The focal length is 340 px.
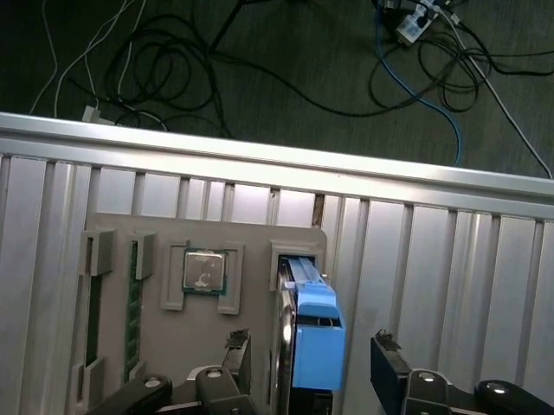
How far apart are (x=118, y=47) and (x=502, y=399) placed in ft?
4.395

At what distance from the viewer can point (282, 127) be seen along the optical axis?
1.121 meters

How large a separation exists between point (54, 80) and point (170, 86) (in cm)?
39.9

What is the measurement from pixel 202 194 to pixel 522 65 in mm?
1298

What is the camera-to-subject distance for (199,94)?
3.682 ft

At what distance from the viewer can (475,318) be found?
30.4cm

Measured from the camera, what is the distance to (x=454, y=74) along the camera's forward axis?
1124mm

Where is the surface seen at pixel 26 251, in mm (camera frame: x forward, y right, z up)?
(298, -220, -35)

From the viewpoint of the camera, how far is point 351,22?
3.669 feet

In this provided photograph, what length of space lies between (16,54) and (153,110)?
0.508 metres

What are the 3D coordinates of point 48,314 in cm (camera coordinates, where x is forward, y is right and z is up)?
(29.8, -20.1, -9.0)

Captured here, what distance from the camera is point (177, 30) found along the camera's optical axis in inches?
44.22

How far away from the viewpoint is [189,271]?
0.924 ft

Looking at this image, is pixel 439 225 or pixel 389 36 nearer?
pixel 439 225

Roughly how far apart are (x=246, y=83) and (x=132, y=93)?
0.382m

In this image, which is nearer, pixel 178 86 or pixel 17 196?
pixel 17 196

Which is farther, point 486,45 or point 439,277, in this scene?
point 486,45

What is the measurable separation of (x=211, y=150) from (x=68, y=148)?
127 millimetres

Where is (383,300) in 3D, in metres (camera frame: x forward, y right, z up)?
(0.303, 0.095, -0.079)

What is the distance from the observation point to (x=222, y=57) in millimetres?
1120

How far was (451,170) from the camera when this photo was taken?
11.90 inches
